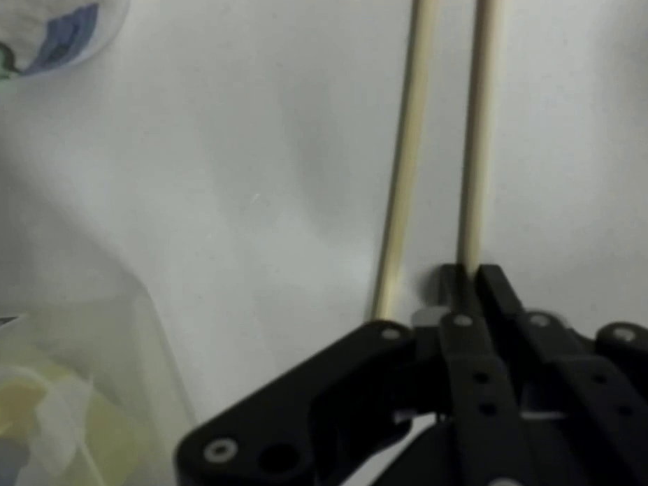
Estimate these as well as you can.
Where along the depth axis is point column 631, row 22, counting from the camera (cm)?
approx. 13 centimetres

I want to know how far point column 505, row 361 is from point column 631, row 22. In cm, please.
approx. 10 centimetres

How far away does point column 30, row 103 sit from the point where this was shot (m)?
approx. 0.17 metres

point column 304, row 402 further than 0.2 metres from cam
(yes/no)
no

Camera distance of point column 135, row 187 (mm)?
approx. 172 millimetres

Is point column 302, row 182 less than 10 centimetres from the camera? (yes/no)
no

